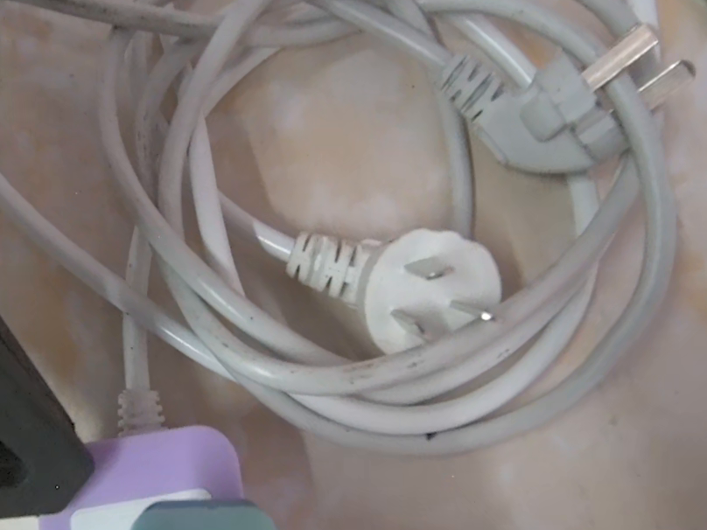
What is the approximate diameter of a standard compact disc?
A standard compact disc is approximately 12 centimetres in diameter.

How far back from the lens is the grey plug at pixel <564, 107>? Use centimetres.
18.4 cm

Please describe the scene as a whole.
Several pale electrical cables lie in loose loops on a mottled beige and pinkish surface, with a round white three-pin plug near the middle and a grey plug at the upper right. At the lower left, a cable leads into a lavender and white object, with a teal item in front of it. A dark object also enters the view from the left edge.

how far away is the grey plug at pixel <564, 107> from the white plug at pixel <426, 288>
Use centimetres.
6.4 cm

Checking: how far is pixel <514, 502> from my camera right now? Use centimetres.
17.8 cm

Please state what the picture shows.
The picture shows coiled white and grey power cables with two plugs, lying on a mottled beige surface.

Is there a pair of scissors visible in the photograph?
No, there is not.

